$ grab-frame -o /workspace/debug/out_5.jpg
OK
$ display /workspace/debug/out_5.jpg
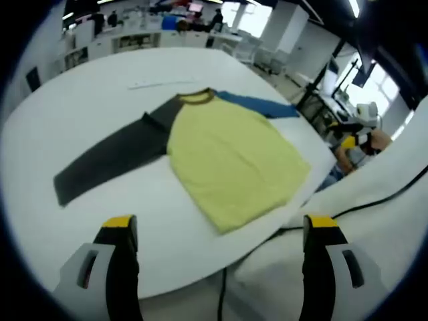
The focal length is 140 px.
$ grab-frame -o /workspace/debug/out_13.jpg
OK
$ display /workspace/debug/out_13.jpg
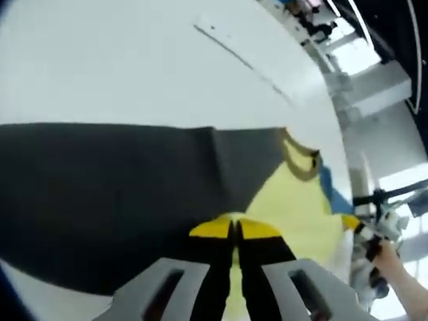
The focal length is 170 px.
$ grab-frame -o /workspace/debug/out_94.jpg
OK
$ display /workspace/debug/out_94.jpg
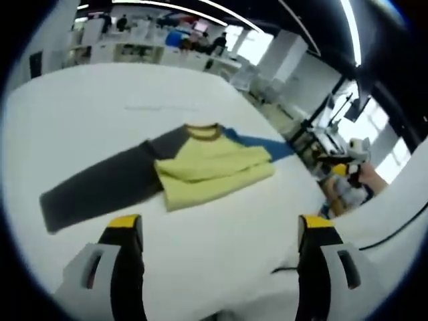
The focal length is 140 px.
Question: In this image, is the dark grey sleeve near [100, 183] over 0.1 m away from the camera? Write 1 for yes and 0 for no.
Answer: 1

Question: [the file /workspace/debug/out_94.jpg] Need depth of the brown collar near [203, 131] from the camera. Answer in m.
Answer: 0.452 m.

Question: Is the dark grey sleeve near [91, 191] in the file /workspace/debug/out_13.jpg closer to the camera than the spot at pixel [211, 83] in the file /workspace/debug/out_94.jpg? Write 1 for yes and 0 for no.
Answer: 1

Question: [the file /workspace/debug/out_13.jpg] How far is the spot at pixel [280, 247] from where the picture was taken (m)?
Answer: 0.075 m.

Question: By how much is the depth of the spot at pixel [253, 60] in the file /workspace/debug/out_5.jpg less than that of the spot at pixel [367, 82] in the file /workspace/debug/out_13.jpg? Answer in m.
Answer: 0.449 m.

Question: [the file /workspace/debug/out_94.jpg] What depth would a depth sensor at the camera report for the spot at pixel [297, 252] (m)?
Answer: 0.280 m.

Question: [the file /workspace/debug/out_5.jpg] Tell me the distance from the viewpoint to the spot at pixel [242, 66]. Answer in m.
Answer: 0.811 m.

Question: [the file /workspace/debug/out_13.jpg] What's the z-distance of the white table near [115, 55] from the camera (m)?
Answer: 0.119 m.

